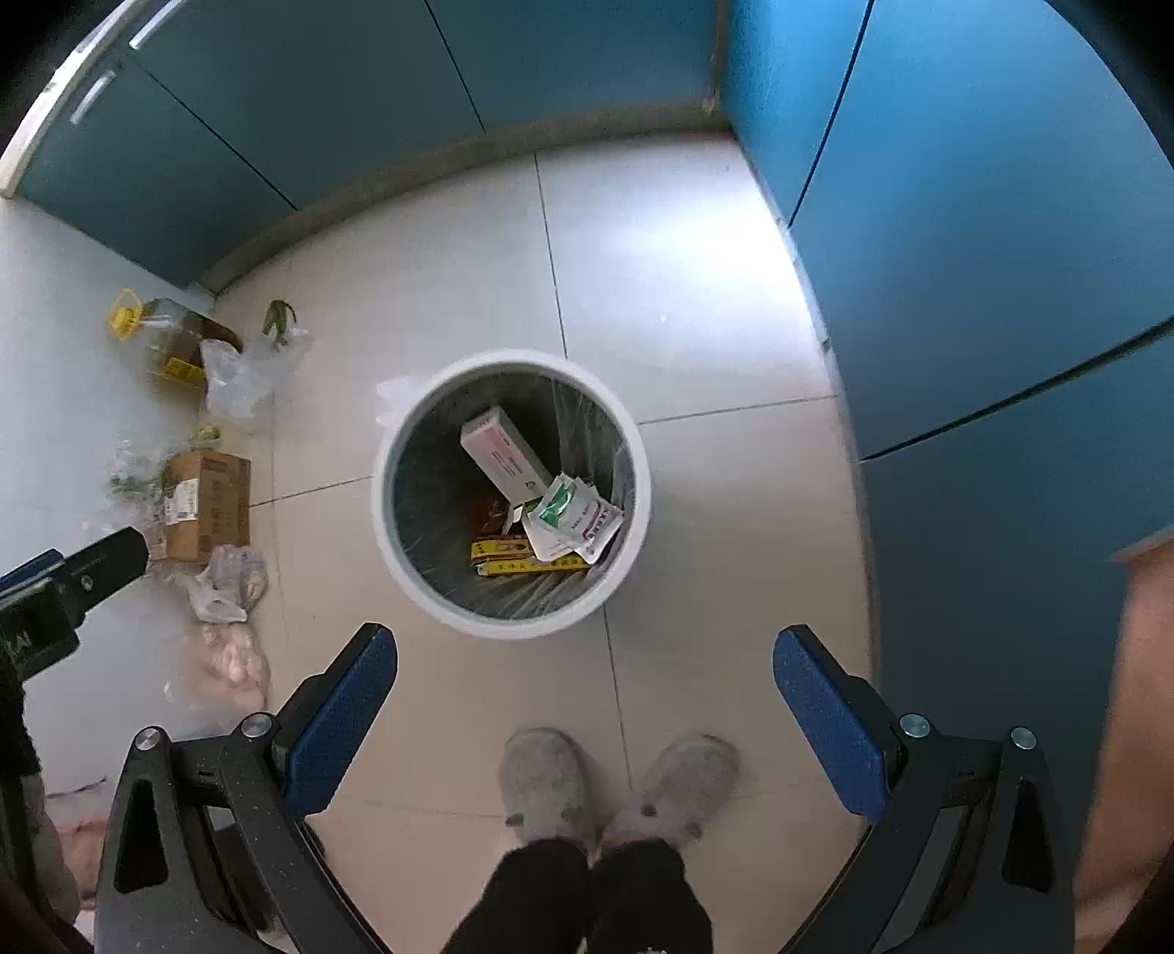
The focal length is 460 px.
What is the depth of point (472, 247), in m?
0.68
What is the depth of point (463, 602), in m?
0.39
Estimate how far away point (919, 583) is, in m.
0.37
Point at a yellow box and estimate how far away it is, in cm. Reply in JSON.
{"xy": [524, 562], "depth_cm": 47.8}
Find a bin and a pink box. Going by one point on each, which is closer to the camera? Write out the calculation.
Bin: pixel (631, 514), depth ≈ 36.3 cm
Pink box: pixel (502, 452), depth ≈ 44.9 cm
Compare the depths: 36.3 < 44.9
Closer to the camera: bin
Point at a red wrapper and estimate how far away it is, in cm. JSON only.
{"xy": [488, 511], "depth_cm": 55.1}
